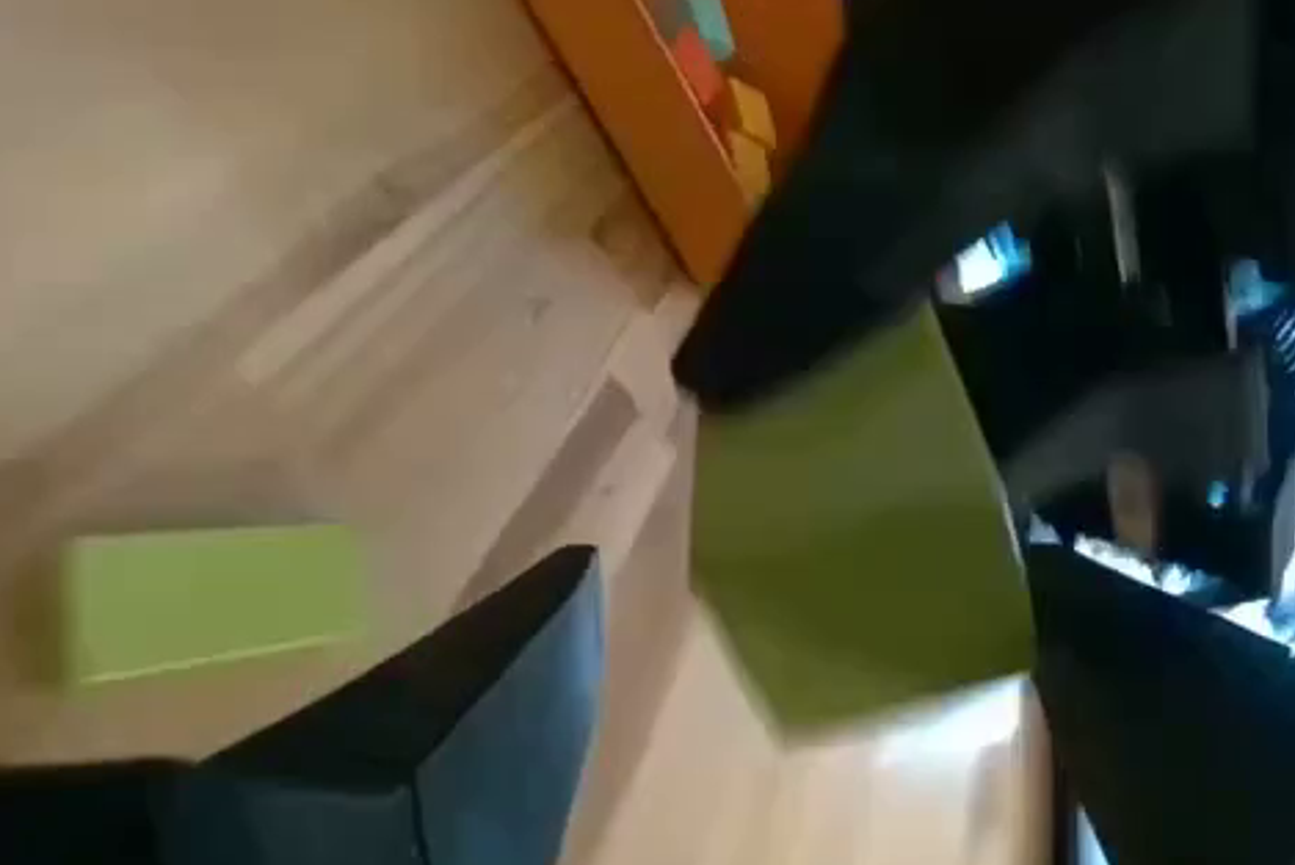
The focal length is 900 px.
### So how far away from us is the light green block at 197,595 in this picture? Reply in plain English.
I'd estimate 7.8 in.

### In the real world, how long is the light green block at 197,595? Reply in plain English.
Somewhere around 2.4 in.

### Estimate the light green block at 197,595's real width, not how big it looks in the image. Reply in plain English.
The light green block at 197,595: about 1.1 in.

